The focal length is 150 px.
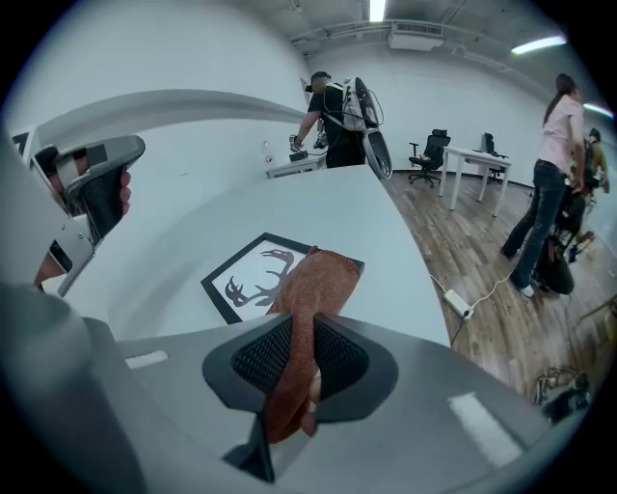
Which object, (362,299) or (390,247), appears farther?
(390,247)

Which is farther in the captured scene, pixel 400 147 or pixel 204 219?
pixel 400 147

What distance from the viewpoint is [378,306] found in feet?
0.433

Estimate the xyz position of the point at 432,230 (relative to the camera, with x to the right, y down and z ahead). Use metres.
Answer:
(1.211, -0.135, 1.167)

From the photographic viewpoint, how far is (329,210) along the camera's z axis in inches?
12.30

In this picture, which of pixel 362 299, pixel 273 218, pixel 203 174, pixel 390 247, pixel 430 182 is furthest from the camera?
pixel 430 182

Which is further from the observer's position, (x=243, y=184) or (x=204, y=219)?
(x=243, y=184)

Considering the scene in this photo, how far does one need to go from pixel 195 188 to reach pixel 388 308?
1.050 meters

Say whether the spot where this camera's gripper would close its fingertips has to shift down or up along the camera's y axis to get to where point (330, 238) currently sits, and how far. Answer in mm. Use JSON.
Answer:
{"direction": "up", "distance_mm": 61}

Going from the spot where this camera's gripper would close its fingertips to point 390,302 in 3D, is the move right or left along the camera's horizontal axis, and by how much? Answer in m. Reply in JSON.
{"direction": "right", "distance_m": 0.091}

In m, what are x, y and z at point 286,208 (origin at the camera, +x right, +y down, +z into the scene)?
(-0.057, -0.091, 0.370)

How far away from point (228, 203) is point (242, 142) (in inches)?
32.00

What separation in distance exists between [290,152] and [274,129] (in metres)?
0.392

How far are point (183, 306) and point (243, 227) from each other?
0.219m

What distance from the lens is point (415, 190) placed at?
1899 millimetres

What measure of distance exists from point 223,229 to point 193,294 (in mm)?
221

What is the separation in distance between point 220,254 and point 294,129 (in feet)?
7.524

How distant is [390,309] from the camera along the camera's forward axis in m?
0.126

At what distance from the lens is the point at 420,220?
1318 millimetres

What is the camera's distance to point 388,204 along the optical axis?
287 mm

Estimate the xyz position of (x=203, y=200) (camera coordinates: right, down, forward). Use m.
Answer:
(-0.662, -0.276, 0.782)

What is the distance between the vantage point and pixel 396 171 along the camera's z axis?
2678mm

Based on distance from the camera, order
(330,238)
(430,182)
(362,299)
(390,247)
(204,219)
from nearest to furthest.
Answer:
1. (362,299)
2. (390,247)
3. (330,238)
4. (204,219)
5. (430,182)

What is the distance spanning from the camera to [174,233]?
501mm

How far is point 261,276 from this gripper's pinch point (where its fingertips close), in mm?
97

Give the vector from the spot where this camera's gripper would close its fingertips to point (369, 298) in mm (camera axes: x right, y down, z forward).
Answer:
(71, 5, 34)

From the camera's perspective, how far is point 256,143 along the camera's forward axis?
117.2cm
